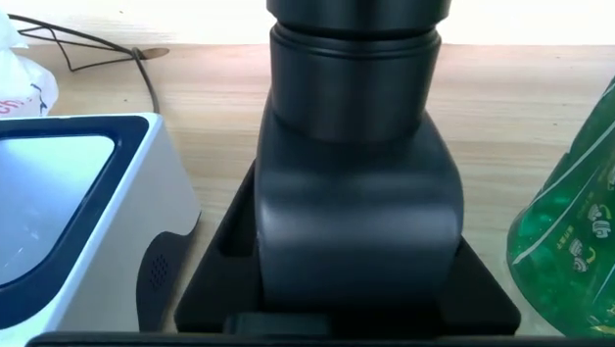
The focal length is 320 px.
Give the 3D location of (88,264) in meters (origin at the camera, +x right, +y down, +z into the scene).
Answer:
(-0.067, 0.028, 0.098)

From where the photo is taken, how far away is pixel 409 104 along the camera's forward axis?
0.064 metres

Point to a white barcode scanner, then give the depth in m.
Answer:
[62, 223], 0.112 m

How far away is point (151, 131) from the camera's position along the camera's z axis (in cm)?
14.4

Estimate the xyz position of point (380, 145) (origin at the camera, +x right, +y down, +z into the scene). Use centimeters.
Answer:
(1.5, -0.6, 6.5)

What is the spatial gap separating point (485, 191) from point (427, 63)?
17.2 cm

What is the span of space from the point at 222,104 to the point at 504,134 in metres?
0.251

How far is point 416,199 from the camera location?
0.194 feet

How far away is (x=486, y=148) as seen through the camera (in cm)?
24.0

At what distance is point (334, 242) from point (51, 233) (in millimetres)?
105

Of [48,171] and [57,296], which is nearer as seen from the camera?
[57,296]

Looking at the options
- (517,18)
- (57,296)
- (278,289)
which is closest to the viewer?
(278,289)

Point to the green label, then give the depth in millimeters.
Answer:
[576, 242], 104 millimeters

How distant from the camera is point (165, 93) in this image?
13.58 inches

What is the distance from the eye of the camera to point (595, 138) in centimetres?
9.9

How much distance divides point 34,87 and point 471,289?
1.178 ft

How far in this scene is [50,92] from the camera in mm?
298

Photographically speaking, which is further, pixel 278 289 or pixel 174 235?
pixel 174 235

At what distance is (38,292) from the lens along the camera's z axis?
0.295ft
